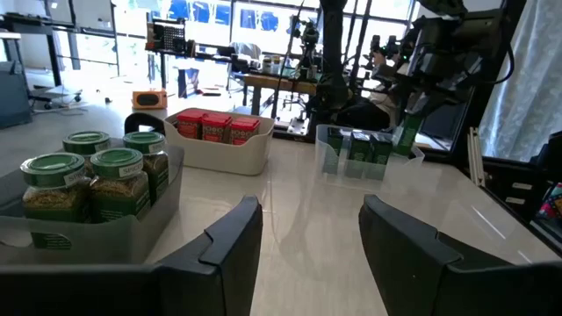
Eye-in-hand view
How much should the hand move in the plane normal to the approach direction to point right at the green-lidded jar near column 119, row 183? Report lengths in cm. left: 18, down: 7
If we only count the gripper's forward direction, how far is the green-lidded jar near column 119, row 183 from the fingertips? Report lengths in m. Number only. 0.17
